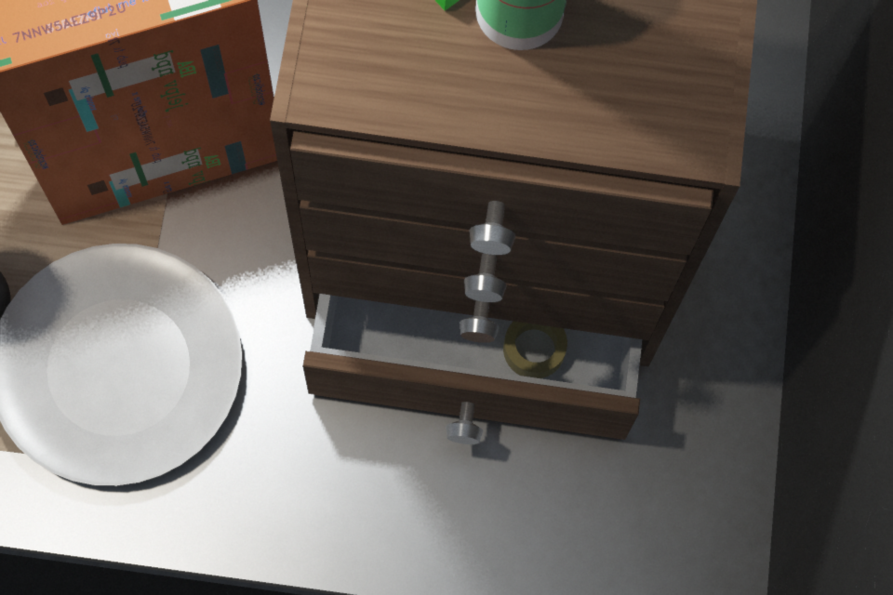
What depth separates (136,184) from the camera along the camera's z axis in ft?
4.343

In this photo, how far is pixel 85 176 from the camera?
1.279 metres

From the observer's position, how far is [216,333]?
4.301ft

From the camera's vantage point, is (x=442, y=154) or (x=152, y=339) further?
(x=152, y=339)

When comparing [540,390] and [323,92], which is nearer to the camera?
[323,92]

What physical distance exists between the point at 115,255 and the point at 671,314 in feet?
1.440

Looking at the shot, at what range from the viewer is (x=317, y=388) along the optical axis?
128.0 cm

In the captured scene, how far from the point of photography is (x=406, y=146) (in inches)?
39.28

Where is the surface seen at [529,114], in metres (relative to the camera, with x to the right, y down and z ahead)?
(0.048, -0.105, 0.978)

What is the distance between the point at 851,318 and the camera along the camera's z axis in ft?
3.650

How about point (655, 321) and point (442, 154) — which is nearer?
point (442, 154)

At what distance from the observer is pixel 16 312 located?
1309 mm

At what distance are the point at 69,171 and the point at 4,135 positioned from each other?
139mm

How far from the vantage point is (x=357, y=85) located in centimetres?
98.2

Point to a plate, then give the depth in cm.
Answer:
(116, 363), 131.1 cm

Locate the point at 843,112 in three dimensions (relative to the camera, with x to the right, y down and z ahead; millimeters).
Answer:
(288, -134, 1231)

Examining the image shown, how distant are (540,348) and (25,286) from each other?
402 millimetres

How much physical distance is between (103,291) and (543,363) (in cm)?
34.8
